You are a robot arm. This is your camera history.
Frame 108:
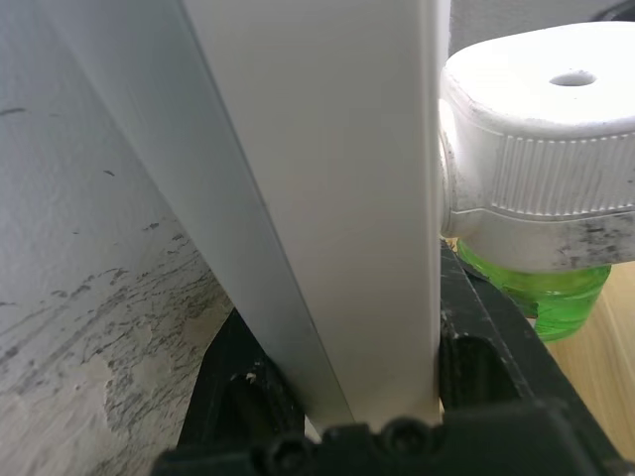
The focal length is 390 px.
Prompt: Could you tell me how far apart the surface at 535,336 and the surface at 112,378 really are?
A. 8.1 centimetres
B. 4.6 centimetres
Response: A

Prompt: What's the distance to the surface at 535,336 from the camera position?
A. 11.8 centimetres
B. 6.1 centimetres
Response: B

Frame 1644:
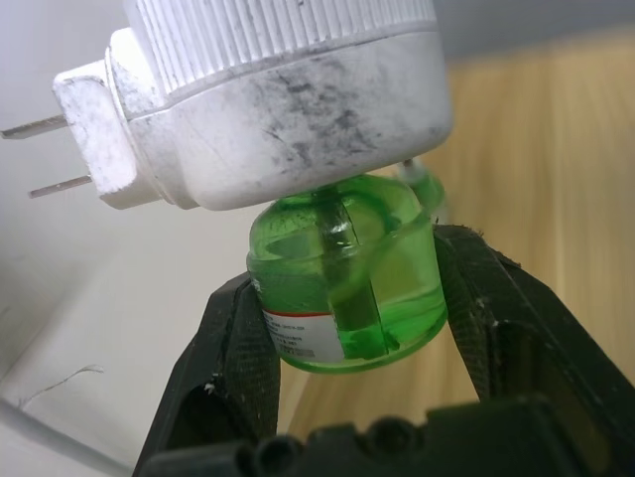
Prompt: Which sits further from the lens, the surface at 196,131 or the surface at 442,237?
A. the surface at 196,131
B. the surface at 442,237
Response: B

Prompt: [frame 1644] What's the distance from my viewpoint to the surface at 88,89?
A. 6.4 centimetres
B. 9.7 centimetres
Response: A

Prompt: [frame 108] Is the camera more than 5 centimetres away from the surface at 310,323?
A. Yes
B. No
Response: A

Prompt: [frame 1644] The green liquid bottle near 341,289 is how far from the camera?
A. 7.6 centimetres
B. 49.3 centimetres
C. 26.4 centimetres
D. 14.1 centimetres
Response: A

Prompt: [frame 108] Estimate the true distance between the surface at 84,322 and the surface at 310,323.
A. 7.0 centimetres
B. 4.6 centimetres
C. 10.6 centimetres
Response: B

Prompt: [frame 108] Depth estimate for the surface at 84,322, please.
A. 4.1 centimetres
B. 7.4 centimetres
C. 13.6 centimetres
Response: B

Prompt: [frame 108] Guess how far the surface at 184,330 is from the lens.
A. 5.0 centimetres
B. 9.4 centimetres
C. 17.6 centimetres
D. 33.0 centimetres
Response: B

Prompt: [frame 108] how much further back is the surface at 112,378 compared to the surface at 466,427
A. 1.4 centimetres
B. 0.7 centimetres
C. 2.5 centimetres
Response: C

